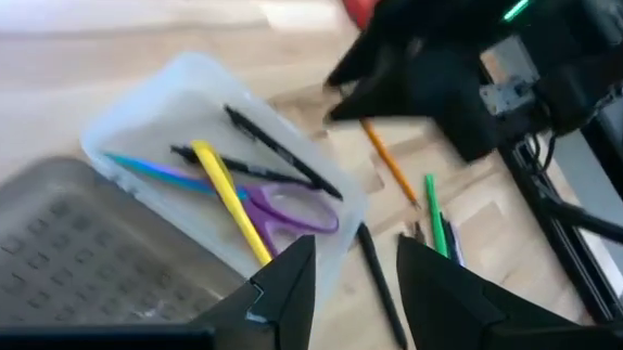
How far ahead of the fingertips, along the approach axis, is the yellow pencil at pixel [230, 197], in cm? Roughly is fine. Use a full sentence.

The approach-axis offset between the TCP and the yellow pencil at pixel [230, 197] is 19 cm.

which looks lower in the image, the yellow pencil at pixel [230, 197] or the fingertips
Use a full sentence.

In the image, the fingertips appear lower than the yellow pencil at pixel [230, 197].

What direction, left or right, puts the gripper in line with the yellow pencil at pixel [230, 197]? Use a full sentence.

To reach the yellow pencil at pixel [230, 197], the hand has to go left.

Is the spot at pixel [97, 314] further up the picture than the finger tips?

No.

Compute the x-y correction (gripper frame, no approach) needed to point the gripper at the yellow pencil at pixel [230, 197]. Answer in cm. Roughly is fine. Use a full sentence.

To center the yellow pencil at pixel [230, 197] on the tool axis, the gripper moves 9 cm left and 5 cm down.

